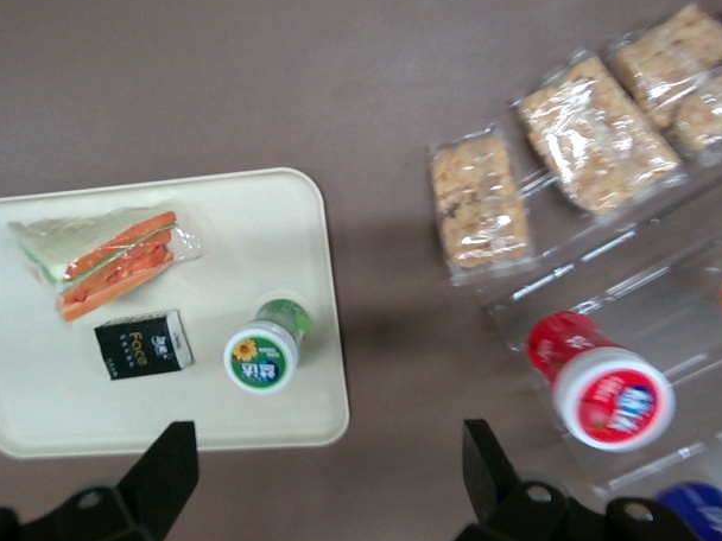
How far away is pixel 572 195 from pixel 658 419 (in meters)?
0.171

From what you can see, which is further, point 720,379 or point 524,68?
point 720,379

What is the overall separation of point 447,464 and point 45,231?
1.364 feet

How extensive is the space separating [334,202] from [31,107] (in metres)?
0.281

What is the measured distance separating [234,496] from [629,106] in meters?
0.511

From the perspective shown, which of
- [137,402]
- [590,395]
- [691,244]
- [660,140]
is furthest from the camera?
[137,402]

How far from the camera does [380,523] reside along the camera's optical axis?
0.477m

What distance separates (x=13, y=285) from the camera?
44.0 cm

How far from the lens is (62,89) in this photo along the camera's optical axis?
1.293ft

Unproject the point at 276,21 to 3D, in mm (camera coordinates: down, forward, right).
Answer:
(-202, 367, -69)

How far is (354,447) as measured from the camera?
45.7 centimetres

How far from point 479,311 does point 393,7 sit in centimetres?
26.3

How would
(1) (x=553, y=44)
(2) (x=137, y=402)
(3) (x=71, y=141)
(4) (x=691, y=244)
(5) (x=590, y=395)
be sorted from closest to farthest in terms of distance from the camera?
(5) (x=590, y=395) → (1) (x=553, y=44) → (4) (x=691, y=244) → (3) (x=71, y=141) → (2) (x=137, y=402)

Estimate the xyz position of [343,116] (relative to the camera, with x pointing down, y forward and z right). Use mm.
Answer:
(-128, 380, -14)

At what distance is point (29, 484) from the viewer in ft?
1.638

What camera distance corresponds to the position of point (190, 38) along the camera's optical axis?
1.231 feet

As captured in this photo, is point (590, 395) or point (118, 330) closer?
point (590, 395)

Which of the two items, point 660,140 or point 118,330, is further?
point 118,330

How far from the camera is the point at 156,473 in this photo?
0.365ft

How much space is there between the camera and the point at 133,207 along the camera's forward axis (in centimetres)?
40.9

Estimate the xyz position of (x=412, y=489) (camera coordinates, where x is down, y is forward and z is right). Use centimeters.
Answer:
(22.2, 46.3, 5.2)

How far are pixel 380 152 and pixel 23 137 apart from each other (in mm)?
321

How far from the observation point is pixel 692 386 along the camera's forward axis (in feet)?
1.335
